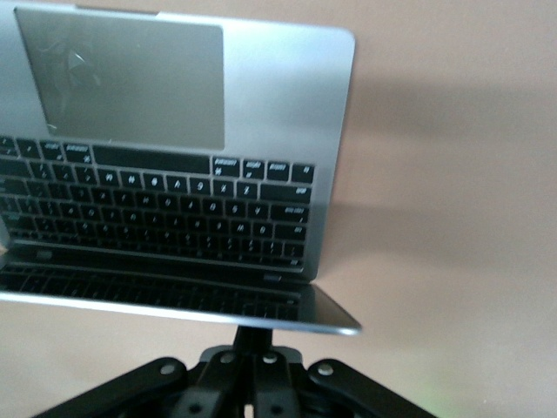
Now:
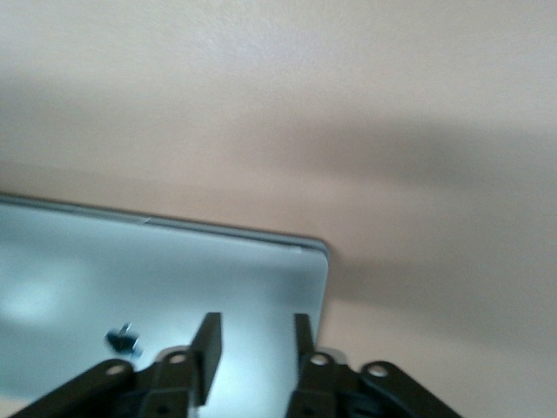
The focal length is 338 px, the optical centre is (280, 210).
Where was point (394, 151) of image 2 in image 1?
out of view
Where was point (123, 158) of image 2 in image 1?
out of view
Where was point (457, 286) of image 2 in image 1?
[482, 79]
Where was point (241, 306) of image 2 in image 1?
[262, 116]
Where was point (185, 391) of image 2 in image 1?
on the gripper
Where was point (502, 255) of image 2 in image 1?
[532, 35]
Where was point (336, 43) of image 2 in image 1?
out of view
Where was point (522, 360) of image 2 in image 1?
[537, 161]
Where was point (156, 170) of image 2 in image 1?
out of view
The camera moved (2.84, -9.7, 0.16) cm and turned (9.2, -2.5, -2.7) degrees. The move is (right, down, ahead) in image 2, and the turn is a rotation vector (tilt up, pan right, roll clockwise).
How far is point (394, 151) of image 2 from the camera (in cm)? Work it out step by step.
Same point in image 1: out of view, so can't triangulate
Depth by eye ~ 20.1 cm
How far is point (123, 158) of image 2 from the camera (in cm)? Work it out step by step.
Same point in image 1: out of view, so can't triangulate
Depth by eye ~ 22.4 cm
